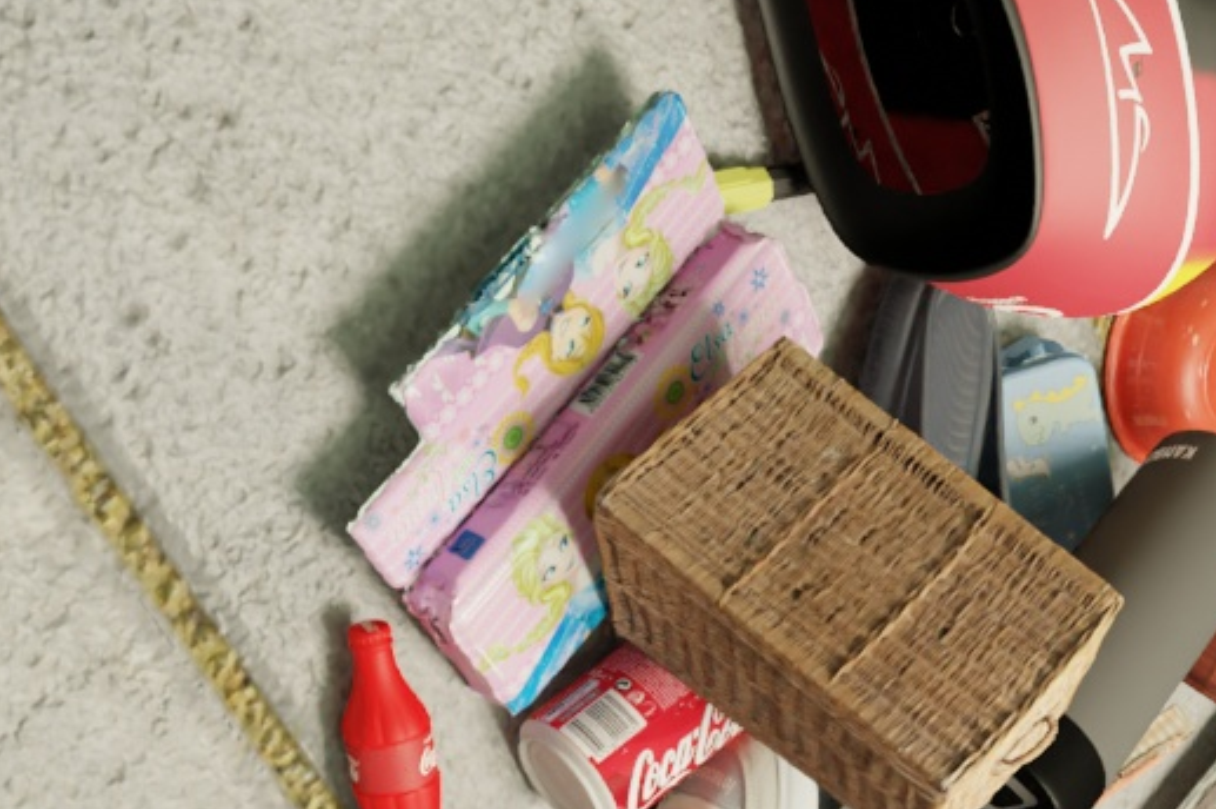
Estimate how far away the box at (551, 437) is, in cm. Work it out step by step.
Endpoints: (721, 173), (381, 576)
Actual size ≈ 22.0 cm
Apparent size = √((721 − 381)² + (576 − 173)²) = 527 px
Focal length ≈ 2160 px
Distance = focal length × actual size / apparent size = 2160 × 22.0 / 527 = 90.2 cm
